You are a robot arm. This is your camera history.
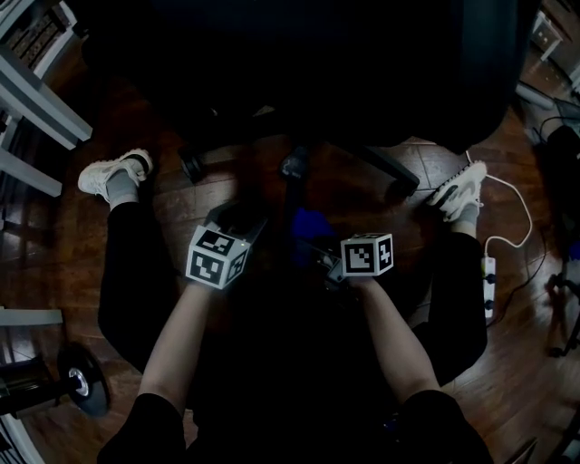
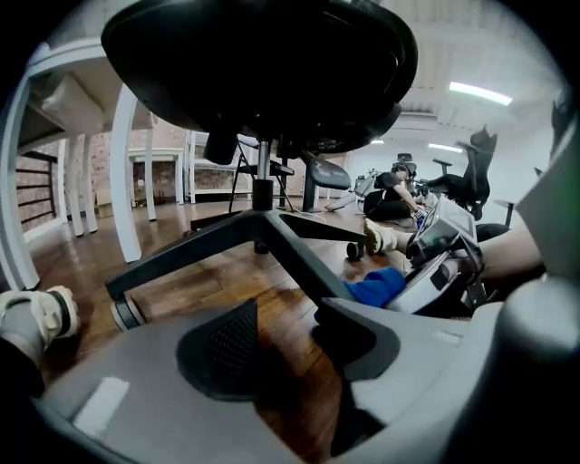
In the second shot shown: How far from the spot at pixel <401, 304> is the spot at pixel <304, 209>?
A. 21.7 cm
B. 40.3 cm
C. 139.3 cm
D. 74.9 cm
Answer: C.
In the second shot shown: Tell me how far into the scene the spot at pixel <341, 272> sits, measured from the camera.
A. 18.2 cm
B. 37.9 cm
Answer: B.
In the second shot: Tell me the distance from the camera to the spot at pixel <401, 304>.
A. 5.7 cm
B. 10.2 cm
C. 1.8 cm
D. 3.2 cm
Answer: B.
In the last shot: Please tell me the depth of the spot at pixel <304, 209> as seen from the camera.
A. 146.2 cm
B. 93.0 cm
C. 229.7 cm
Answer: A.
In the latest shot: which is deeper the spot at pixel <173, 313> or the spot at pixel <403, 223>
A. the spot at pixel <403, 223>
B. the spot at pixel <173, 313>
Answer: A.
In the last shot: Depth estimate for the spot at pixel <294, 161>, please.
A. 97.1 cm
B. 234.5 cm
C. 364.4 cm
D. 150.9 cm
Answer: C.
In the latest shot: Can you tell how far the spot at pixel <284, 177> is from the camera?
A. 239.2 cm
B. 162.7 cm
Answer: B.
